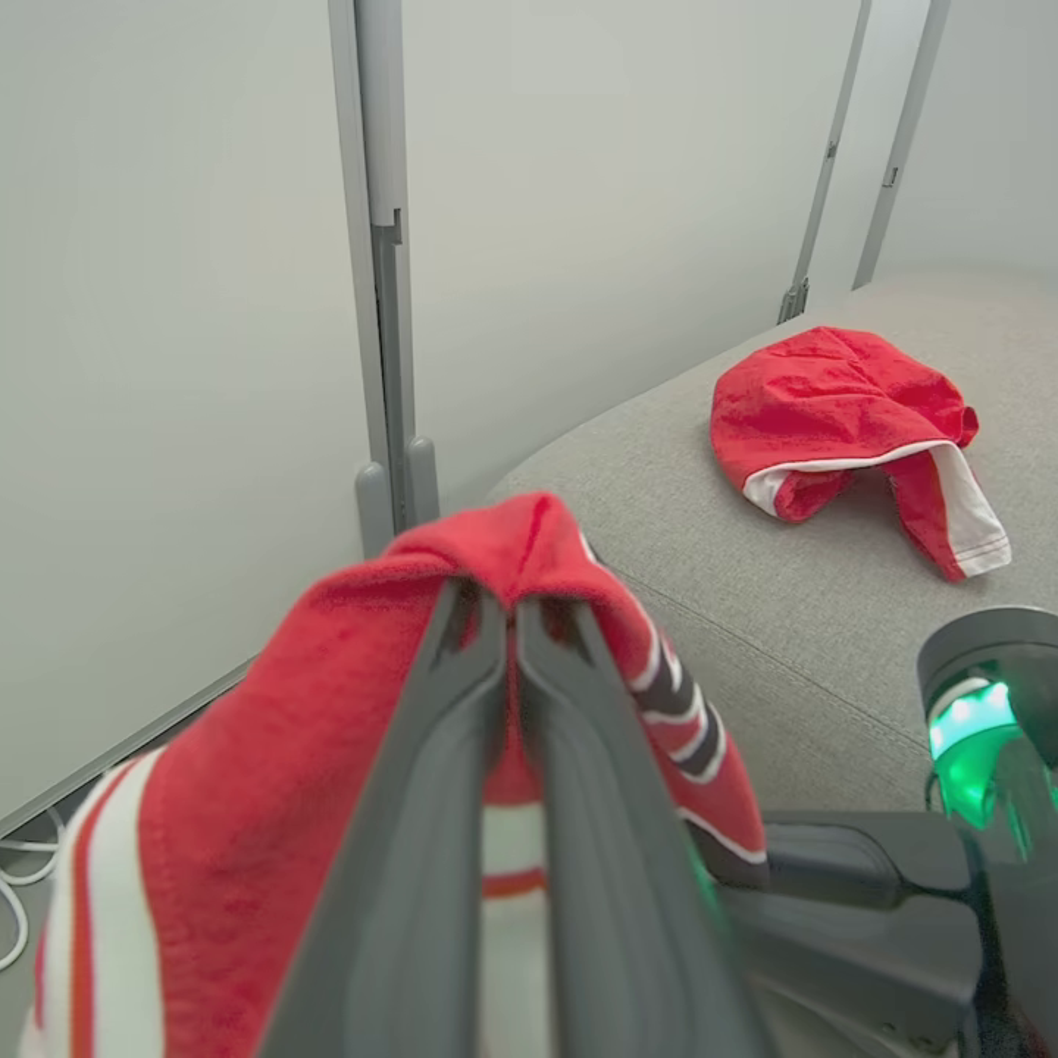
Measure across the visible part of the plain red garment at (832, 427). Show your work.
True size ≈ 20.1 cm
Endpoints: (717, 386), (974, 479)
Size in the image = sqrt((974 - 717)^2 + (479 - 386)^2) = 273 px
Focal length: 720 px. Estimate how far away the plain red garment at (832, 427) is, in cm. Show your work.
Depth = focal length * true size / size in the image = 720 * 20.1 / 273 = 53.0 cm
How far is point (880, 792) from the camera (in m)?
0.397
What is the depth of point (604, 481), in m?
0.575
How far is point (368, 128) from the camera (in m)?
0.640
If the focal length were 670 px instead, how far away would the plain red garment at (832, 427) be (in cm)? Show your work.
Depth = focal length * true size / size in the image = 670 * 20.1 / 273 = 49.3 cm
